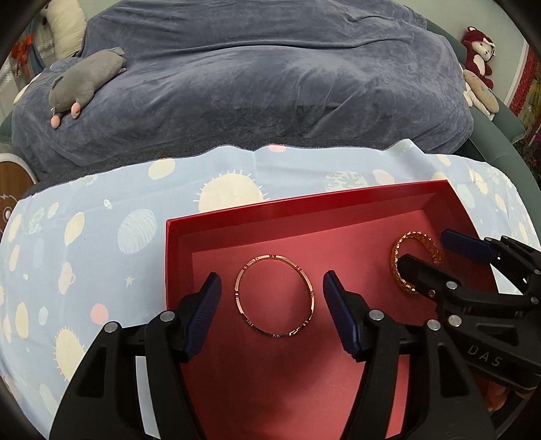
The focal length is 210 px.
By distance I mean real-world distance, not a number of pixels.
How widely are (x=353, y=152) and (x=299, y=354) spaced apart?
22.0cm

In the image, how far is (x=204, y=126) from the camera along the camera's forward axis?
57.2 centimetres

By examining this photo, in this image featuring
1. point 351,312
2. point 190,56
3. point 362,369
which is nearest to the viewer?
point 351,312

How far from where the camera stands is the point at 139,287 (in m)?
0.138

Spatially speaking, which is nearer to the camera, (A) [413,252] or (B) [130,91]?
(A) [413,252]

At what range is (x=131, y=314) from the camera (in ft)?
0.411

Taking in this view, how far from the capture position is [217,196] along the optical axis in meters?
0.185

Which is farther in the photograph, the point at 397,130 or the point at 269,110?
the point at 397,130

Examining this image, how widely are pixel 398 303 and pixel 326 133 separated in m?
0.644

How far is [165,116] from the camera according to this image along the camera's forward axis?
518 mm

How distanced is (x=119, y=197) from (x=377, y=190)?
25.0 cm

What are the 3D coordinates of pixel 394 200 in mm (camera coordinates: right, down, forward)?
(106, -17, 156)

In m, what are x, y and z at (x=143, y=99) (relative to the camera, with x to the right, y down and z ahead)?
(-0.398, -0.378, 0.478)

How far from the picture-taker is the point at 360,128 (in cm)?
65.4

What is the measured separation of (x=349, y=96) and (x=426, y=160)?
47.9 cm

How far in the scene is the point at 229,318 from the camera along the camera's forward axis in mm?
131

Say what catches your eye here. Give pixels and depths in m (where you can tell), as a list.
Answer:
- thin rose-gold bangle (274,295)
- red box (304,205): 0.136 m
- gold cuff bracelet (397,265)

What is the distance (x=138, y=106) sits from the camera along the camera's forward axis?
0.481m
